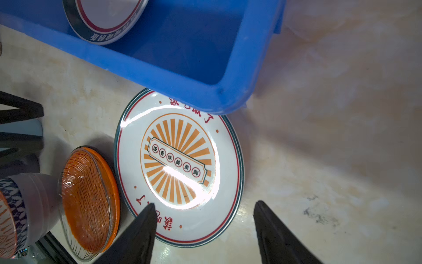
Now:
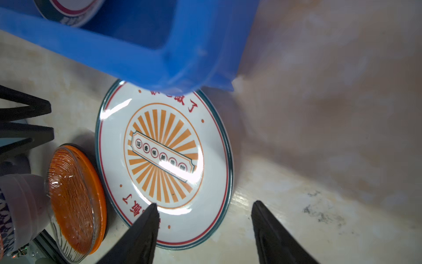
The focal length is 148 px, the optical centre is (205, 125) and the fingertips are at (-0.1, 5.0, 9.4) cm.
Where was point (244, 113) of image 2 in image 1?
[254, 125]
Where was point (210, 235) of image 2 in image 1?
[219, 234]
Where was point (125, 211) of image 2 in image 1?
[138, 211]
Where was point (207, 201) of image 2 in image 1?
[218, 204]
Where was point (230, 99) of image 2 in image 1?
[241, 114]
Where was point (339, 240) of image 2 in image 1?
[334, 239]
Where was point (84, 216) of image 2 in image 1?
[96, 215]
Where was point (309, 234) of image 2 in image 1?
[308, 234]
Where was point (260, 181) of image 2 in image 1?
[266, 186]
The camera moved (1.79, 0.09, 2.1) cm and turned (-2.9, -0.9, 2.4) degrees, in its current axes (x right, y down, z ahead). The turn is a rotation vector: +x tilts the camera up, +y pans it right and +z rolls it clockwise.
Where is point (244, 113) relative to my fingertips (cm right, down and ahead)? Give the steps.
In image 1: (254, 125)
Lens distortion: small
Without the rotation = (254, 125) rotated by (2.9, 0.9, -2.4) degrees = (256, 115)
Parallax in x = 256 - 244 = 12 px
Pixels from centre = 256 - 205 = 51 px
Depth = (focal length * move right - pixels from centre * move ahead) / parallax = (148 * 1.79 - 51 * 2.1) / 12 = (264.92 - 107.1) / 12 = 157.82 / 12 = 13.2 cm
Right of the camera = (x - centre x) * depth / focal length = (244 - 205) * 13.2 / 148 = 3.5 cm
Down from the camera = (y - centre y) * depth / focal length = (113 - 125) * 13.2 / 148 = -1.1 cm
Offset = (right, down, depth) - fingertips = (3.5, -1.1, 13.2) - (-0.1, 5.0, 9.4) = (3.6, -6.1, 3.8) cm
Between the fingers? no
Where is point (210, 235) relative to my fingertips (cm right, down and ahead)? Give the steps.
In image 1: (219, 234)
Lens distortion: small
Without the rotation = (219, 234) rotated by (2.9, 0.9, -2.4) degrees = (225, 222)
Parallax in x = 225 - 210 = 15 px
Pixels from centre = 225 - 205 = 20 px
Depth = (focal length * move right - pixels from centre * move ahead) / parallax = (148 * 1.79 - 20 * 2.1) / 15 = (264.92 - 42) / 15 = 222.92 / 15 = 14.9 cm
Right of the camera: about 0.5 cm
Down from the camera: about 10.4 cm
Offset = (right, down, depth) - fingertips = (0.5, 10.4, 14.9) - (-0.1, 5.0, 9.4) = (0.6, 5.4, 5.5) cm
Between the fingers? no
